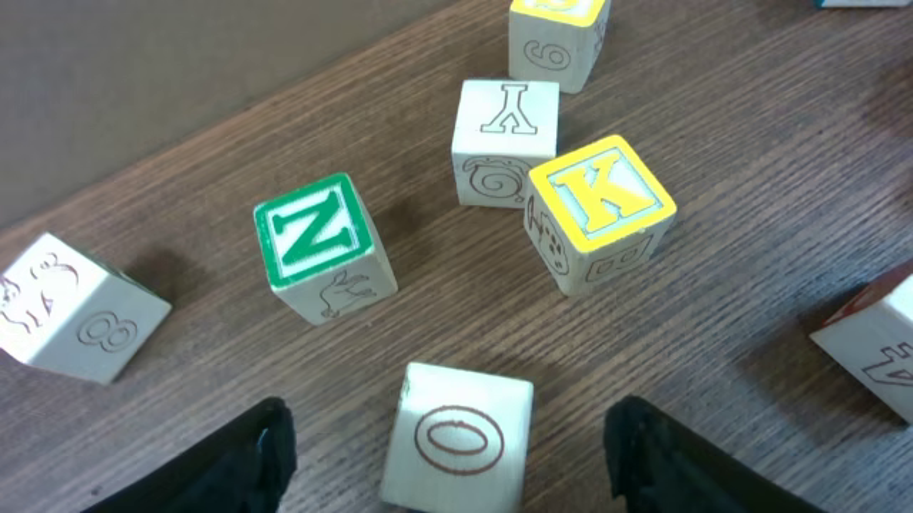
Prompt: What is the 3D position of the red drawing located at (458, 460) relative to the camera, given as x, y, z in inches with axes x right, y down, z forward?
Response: 0.0, 1.7, 3.9

